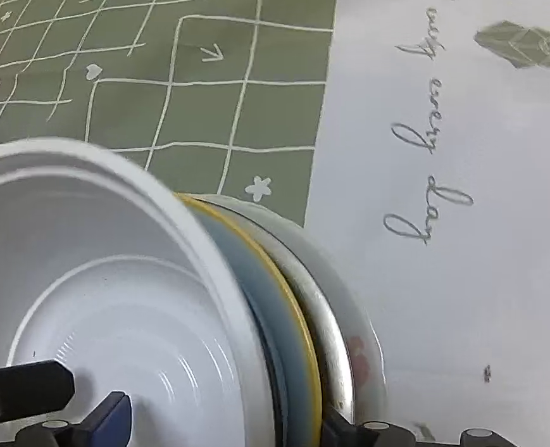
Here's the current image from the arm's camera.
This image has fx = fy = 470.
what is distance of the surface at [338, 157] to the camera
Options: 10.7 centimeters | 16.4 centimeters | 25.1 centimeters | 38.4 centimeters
25.1 centimeters
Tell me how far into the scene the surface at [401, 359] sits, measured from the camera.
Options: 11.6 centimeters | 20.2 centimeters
20.2 centimeters
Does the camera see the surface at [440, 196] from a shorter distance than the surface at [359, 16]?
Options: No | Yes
Yes
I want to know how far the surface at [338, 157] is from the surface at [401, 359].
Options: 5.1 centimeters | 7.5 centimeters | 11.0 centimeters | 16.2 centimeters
11.0 centimeters
